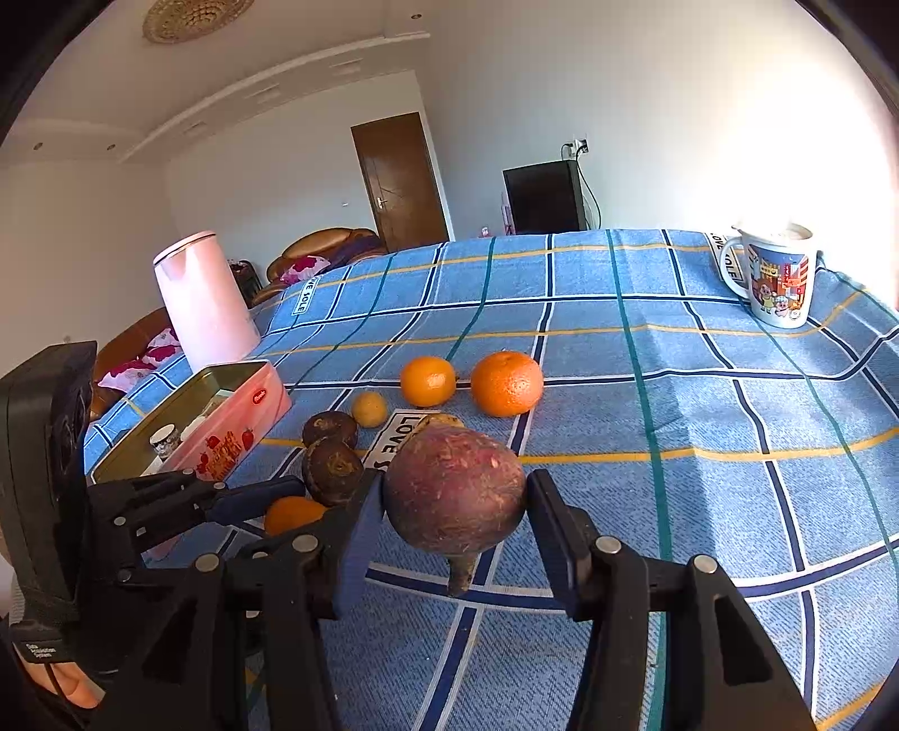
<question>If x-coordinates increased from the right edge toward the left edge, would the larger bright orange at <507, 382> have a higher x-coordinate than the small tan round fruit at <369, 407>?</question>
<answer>no</answer>
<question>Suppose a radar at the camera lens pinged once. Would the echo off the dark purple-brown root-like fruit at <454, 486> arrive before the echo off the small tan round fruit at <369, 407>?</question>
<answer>yes</answer>
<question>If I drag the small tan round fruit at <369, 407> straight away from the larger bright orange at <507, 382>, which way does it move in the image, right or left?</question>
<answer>left</answer>
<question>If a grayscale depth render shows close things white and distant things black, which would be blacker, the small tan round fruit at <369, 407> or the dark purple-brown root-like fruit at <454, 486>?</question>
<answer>the small tan round fruit</answer>
